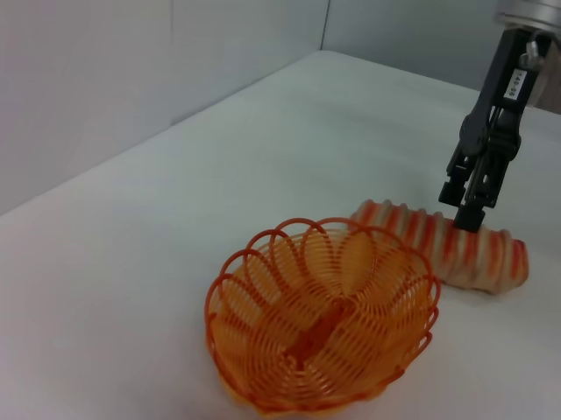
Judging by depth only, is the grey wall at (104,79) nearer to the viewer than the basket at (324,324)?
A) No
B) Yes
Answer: A
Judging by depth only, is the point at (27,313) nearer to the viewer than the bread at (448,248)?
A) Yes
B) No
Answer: A
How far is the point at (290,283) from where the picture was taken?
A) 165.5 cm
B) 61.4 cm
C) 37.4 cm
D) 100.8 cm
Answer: C
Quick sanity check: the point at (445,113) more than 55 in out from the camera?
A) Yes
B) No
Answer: B
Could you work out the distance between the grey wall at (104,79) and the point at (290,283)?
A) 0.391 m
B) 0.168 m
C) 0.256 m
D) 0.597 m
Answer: C
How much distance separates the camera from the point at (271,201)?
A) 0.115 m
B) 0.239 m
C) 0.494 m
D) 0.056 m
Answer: C
